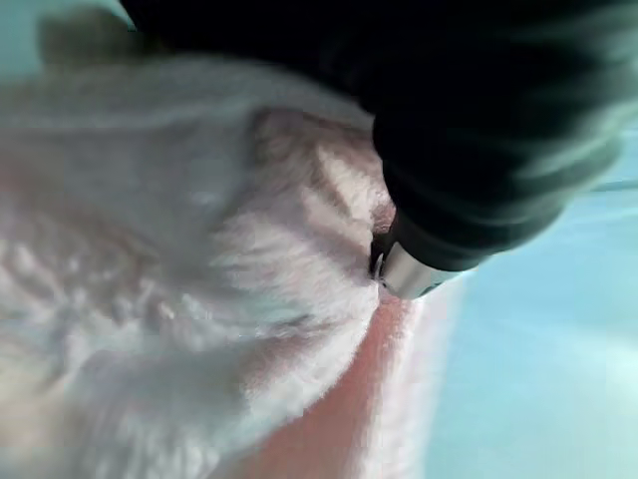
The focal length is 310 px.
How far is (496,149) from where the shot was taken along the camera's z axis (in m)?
0.06

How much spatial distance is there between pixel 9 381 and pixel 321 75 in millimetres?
205

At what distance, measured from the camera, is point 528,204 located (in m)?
0.07

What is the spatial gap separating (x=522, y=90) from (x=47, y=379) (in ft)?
0.76

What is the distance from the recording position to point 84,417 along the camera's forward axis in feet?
0.57

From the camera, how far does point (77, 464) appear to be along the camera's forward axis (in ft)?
0.58

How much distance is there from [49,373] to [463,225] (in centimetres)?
21.3

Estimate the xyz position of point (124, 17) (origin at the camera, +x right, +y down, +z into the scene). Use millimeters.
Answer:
(-97, -116, 150)

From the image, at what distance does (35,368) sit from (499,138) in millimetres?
225

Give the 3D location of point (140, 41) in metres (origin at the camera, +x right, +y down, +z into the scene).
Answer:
(-0.088, -0.103, 0.148)

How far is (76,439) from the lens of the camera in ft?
0.58

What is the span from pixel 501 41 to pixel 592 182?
0.06m

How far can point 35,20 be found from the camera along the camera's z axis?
0.487 ft

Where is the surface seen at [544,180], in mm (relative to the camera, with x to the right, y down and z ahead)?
(46, -16, 65)

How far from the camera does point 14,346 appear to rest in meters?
0.15

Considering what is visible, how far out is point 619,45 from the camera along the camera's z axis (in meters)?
0.04

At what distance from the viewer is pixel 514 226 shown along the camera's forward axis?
0.271ft
